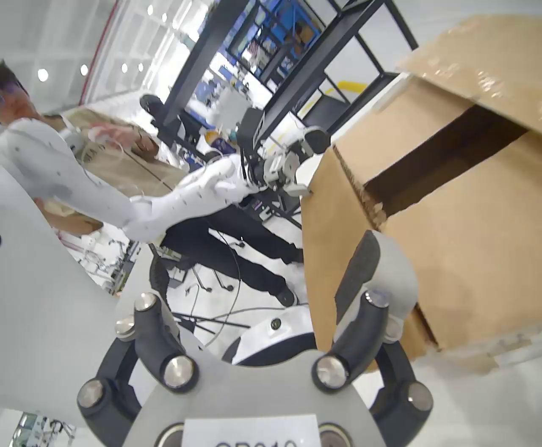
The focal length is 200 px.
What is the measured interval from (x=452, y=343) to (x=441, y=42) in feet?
1.07

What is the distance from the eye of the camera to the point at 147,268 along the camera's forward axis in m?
0.09

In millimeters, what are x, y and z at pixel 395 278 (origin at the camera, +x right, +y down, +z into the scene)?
(50, 22, 76)

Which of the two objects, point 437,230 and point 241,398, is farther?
point 437,230

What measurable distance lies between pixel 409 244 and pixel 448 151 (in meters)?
0.23

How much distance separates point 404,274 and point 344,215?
6.94 inches

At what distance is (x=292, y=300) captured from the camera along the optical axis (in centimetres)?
112.6

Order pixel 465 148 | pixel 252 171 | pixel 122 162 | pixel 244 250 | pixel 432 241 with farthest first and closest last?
pixel 244 250, pixel 122 162, pixel 252 171, pixel 465 148, pixel 432 241

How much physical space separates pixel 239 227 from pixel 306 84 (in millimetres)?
684

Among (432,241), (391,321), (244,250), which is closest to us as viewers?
(391,321)

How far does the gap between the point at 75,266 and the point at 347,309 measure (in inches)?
15.42

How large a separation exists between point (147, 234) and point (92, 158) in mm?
410

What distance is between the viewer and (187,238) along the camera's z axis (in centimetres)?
85.3

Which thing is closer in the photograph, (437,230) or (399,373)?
(399,373)

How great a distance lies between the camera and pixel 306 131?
0.39m

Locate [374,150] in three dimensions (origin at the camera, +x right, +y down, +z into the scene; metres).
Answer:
(0.136, -0.087, 0.242)

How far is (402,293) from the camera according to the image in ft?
0.24

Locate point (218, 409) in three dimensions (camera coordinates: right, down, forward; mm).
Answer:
(-12, 48, 51)

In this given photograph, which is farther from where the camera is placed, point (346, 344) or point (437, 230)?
point (437, 230)

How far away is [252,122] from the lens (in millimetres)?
341

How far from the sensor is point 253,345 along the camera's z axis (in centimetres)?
74.5

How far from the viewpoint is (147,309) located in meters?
0.07

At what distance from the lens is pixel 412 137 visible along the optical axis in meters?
0.21
